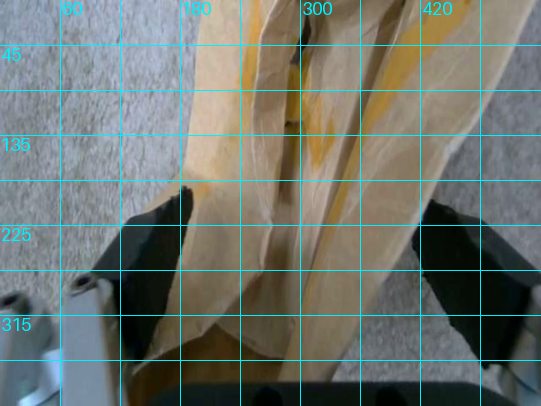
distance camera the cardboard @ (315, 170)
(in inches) The distance between the lens and the cardboard @ (315, 170) is 4.7 inches.
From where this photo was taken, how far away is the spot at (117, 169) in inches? The camera is separated from the spot at (117, 169) by 6.8 inches.
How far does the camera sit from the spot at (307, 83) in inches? The z-distance from the camera to the spot at (307, 83) is 4.8 inches.
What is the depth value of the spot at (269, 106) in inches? From the lens, the spot at (269, 106) is about 4.4 inches away.
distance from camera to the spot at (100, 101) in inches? The spot at (100, 101) appears at a camera distance of 7.1 inches.
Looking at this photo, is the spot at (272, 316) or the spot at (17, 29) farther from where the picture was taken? Of the spot at (272, 316) and the spot at (17, 29), the camera is farther from the spot at (17, 29).
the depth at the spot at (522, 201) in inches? The estimated depth of the spot at (522, 201) from the camera is 4.2 inches.
